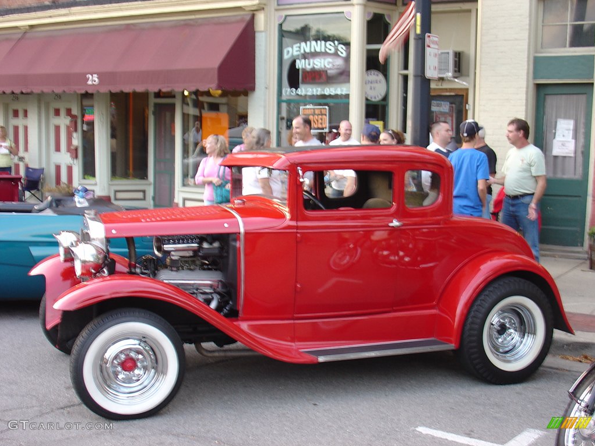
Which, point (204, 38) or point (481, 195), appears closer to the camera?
point (481, 195)

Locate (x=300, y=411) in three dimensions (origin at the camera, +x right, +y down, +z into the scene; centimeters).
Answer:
(2, 128, 492)

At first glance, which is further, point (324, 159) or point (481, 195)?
point (481, 195)

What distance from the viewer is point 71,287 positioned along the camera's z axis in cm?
540

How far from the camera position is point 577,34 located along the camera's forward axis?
10.1 meters

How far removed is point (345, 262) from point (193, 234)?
1111 millimetres

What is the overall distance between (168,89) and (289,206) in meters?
8.12

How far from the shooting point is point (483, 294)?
5.42m

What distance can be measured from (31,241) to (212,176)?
7.80 feet

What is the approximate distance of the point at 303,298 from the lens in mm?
5184

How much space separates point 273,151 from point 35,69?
10674 millimetres

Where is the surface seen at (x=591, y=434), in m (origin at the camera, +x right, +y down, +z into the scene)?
(1.42, 1.02, 3.51)

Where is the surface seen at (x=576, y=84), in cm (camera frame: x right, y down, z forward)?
(387, -193, 1007)

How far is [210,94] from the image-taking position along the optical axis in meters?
13.5

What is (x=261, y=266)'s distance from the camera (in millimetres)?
5070

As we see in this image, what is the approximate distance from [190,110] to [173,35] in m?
1.46

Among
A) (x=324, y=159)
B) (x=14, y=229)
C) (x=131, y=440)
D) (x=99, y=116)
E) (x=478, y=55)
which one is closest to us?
(x=131, y=440)

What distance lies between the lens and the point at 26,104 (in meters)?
16.7

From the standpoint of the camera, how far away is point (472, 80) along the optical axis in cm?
1131

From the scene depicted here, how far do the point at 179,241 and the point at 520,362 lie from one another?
272 cm

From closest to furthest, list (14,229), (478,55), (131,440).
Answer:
(131,440)
(14,229)
(478,55)

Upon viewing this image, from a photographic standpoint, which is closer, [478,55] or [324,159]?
[324,159]

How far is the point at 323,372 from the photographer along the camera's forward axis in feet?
18.9
